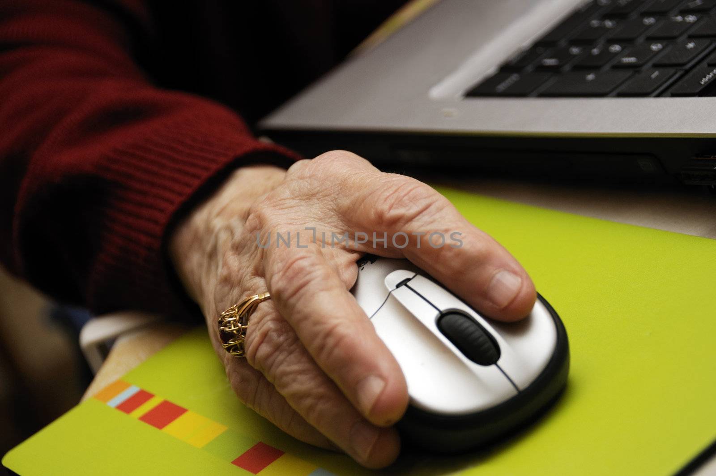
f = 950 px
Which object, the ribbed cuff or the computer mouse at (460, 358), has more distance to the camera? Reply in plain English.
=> The ribbed cuff, I'd say.
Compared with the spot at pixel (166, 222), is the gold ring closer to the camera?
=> Yes.
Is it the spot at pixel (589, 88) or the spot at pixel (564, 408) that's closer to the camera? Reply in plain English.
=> I'd say the spot at pixel (564, 408).
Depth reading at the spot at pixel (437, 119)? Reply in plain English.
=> Depth: 39.7 cm.
